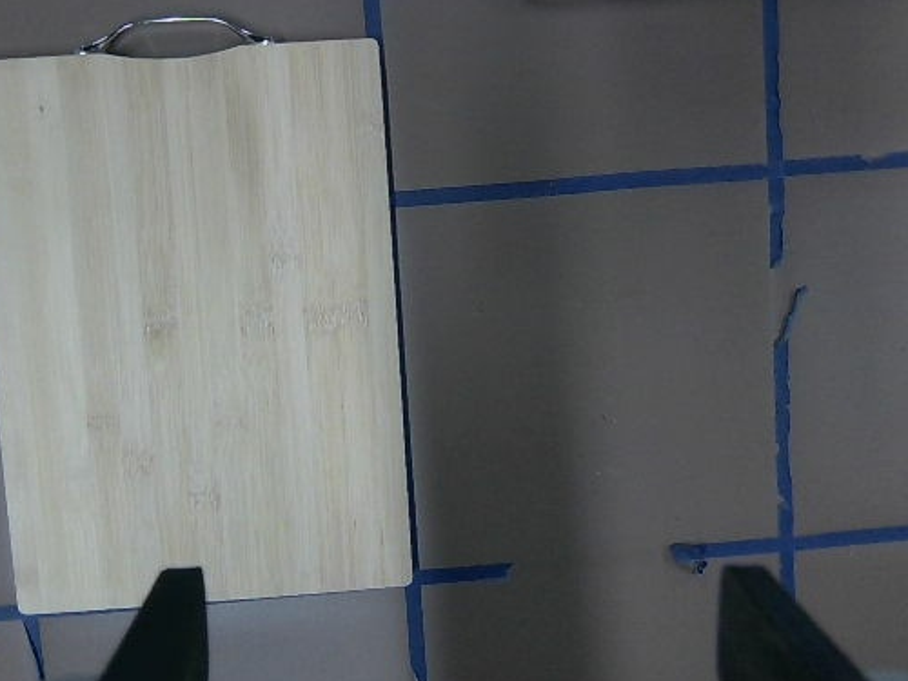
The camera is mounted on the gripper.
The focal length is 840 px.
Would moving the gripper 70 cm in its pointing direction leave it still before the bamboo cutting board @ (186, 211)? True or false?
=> false
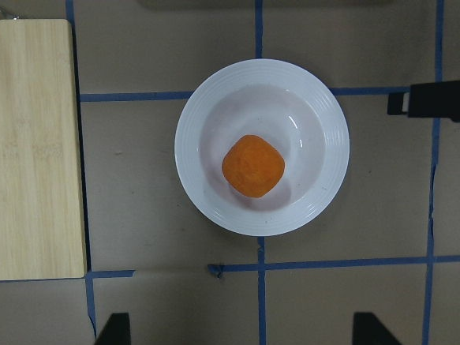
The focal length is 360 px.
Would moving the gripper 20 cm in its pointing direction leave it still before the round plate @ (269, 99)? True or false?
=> true
